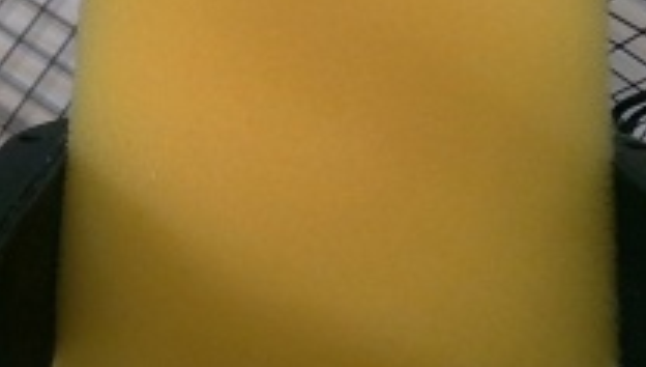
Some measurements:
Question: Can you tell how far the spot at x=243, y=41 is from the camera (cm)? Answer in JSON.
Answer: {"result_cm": 7.3}

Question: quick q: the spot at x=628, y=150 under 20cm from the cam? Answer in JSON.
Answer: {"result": true}

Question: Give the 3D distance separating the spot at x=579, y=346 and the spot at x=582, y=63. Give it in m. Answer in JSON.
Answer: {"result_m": 0.030}

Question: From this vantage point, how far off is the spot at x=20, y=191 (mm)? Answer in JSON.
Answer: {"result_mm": 67}

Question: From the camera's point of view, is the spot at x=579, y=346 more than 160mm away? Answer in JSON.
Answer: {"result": false}

